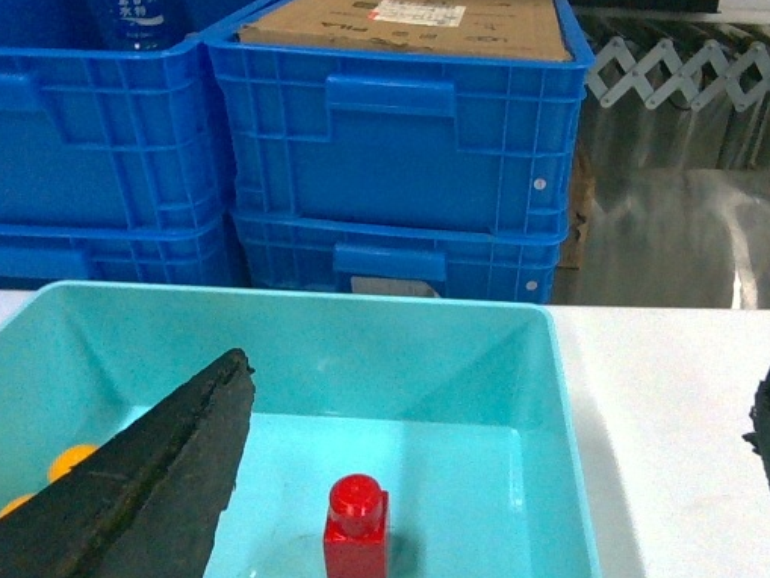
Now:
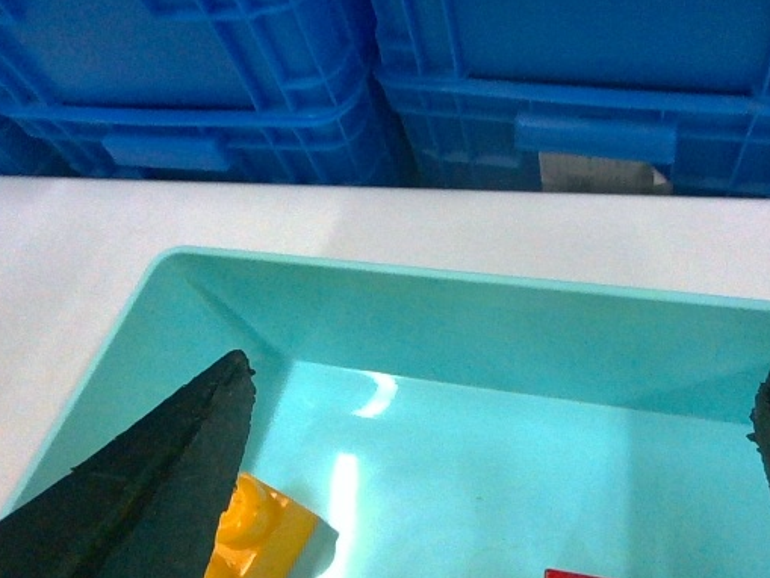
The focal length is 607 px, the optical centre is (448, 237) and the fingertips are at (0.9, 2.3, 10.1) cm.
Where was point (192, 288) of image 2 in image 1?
[65, 322]
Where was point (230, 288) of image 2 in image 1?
[100, 323]
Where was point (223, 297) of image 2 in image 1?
[89, 333]
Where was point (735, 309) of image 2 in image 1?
[459, 306]
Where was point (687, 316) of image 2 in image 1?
[432, 314]
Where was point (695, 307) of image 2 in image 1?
[437, 306]
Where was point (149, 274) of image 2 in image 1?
[29, 302]
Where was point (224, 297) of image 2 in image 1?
[91, 333]
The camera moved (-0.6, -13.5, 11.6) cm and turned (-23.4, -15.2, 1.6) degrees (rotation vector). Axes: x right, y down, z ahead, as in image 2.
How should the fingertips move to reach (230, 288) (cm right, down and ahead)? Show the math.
Same point in image 1: (100, 323)
Lens distortion: small
Corrected for the turn = (100, 323) rotated by (23.4, 15.2, -1.6) degrees = (285, 80)
Shift in y = 80 - 288 = -208 px
Pixels from centre = 80 - 237 = -157 px
Depth = (focal length * move down - pixels from centre * move ahead) / shift = (607 * (-13.5) - (-157) * 11.6) / (-208) = (-8194.5 - (-1821.2)) / (-208) = -6373.3 / (-208) = 30.6 cm
Right of the camera = (x - centre x) * depth / focal length = (230 - 448) * 30.6 / 607 = -11.0 cm
Down from the camera = (y - centre y) * depth / focal length = (288 - 237) * 30.6 / 607 = 2.6 cm
Offset = (right, down, depth) - fingertips = (-11.0, 2.6, 30.6) - (0.9, 2.3, 10.1) = (-11.9, 0.3, 20.5) cm
Between the fingers? no
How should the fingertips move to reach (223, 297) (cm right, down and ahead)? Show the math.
Same point in image 1: (89, 333)
Lens distortion: small
Corrected for the turn = (89, 333) rotated by (23.4, 15.2, -1.6) degrees = (277, 90)
Shift in y = 90 - 297 = -207 px
Pixels from centre = 90 - 237 = -147 px
Depth = (focal length * move down - pixels from centre * move ahead) / shift = (607 * (-13.5) - (-147) * 11.6) / (-207) = (-8194.5 - (-1705.2)) / (-207) = -6489.3 / (-207) = 31.3 cm
Right of the camera = (x - centre x) * depth / focal length = (223 - 448) * 31.3 / 607 = -11.6 cm
Down from the camera = (y - centre y) * depth / focal length = (297 - 237) * 31.3 / 607 = 3.1 cm
Offset = (right, down, depth) - fingertips = (-11.6, 3.1, 31.3) - (0.9, 2.3, 10.1) = (-12.5, 0.8, 21.2) cm
Between the fingers? no
